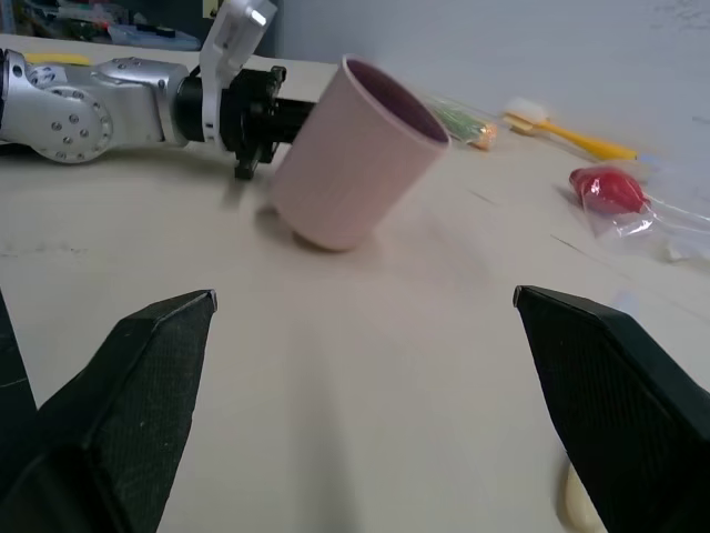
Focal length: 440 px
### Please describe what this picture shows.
A silver and black robotic arm holds a tilted pink cup over a pale tabletop, with two dark gripper fingers in the foreground and several small items, some in clear plastic, towards the back.

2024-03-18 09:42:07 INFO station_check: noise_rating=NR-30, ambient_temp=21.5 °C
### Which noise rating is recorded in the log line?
NR-30

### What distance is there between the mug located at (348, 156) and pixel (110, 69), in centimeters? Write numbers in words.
nineteen centimetres

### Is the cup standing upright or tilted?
The cup is tilted to one side.

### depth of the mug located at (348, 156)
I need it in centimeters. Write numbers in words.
twenty-five centimetres

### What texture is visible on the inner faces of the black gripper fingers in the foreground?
The inner faces have a finely ridged texture.

